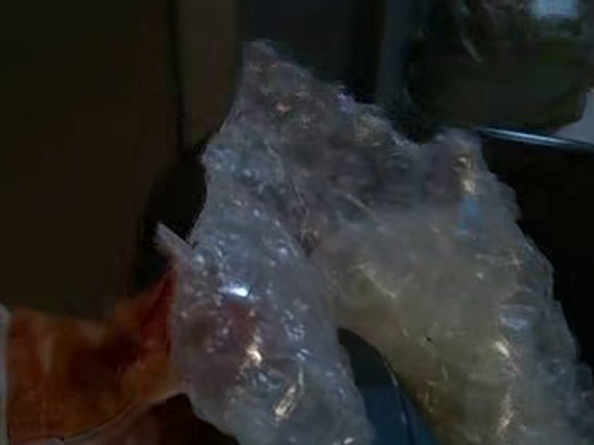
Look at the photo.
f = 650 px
Which of these two is further from the camera: the spot at pixel column 214, row 240, the spot at pixel column 321, row 246?
spot at pixel column 321, row 246

Which is further off, the spot at pixel column 235, row 195 or the spot at pixel column 243, row 23?
spot at pixel column 243, row 23

Locate the bubble wrap and estimate the distance from the camera (centimeters).
column 396, row 303, 11 cm

